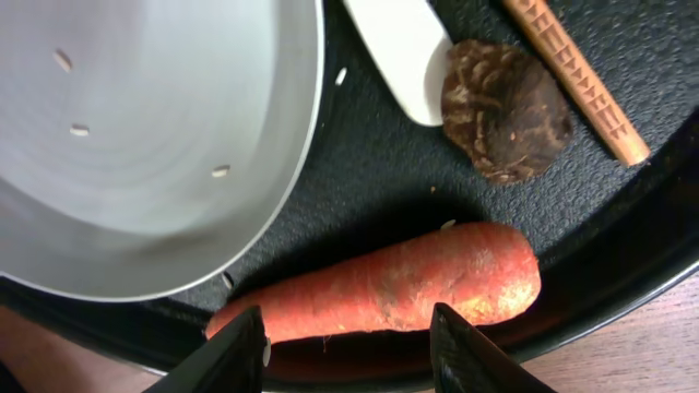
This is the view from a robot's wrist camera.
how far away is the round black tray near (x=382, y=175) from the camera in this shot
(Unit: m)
0.126 m

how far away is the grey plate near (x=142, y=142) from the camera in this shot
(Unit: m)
0.134 m

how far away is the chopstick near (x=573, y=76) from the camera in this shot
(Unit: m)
0.104 m

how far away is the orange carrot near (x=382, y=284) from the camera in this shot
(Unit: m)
0.115 m

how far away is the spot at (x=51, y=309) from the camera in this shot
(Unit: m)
0.153 m

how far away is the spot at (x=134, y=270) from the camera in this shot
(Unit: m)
0.142 m

